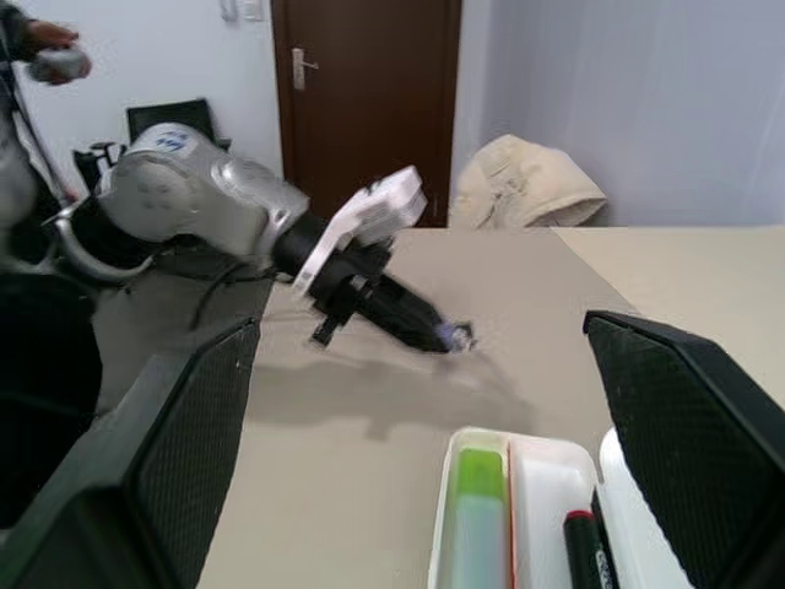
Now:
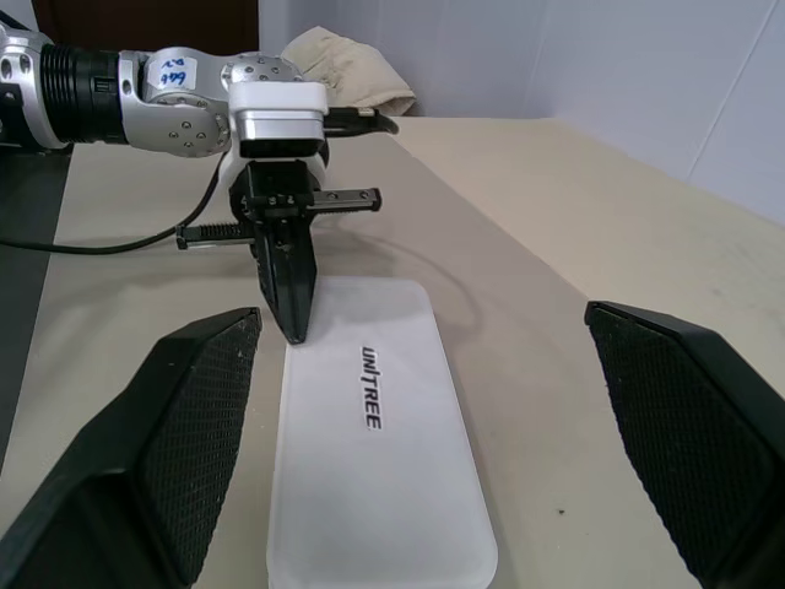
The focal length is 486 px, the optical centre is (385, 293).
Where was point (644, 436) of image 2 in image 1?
on the gripper
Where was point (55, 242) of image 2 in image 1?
hidden
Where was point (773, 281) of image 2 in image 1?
out of view
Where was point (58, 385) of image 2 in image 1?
hidden
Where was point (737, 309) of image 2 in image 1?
out of view
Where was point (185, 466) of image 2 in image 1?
on the gripper
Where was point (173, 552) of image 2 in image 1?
on the gripper
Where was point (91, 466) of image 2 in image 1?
on the gripper
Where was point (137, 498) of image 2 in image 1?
on the gripper
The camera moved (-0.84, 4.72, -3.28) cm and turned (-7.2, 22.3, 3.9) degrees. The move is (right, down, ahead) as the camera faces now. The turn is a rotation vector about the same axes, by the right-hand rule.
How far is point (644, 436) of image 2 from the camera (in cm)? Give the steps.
Same point in image 1: it moves with the camera, so can't triangulate
Estimated depth: about 8.1 cm
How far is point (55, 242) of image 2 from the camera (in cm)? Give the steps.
Same point in image 1: hidden, so can't triangulate
Estimated depth: about 35.1 cm
